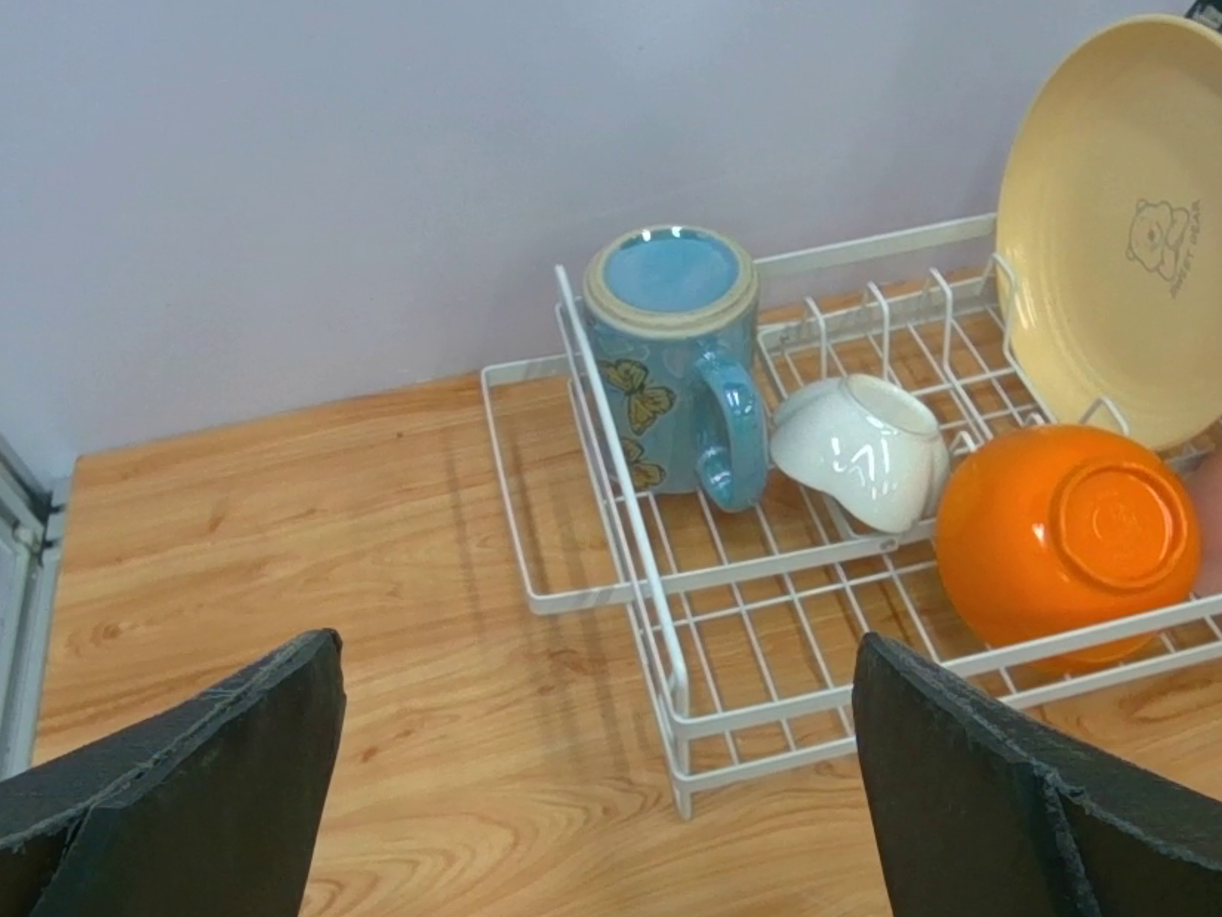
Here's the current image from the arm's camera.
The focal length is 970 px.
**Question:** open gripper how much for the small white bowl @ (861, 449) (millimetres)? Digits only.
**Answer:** 87

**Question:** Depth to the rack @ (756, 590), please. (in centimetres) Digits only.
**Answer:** 53

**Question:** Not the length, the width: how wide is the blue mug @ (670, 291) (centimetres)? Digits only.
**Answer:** 7

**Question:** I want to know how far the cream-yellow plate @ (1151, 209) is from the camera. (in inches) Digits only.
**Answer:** 18

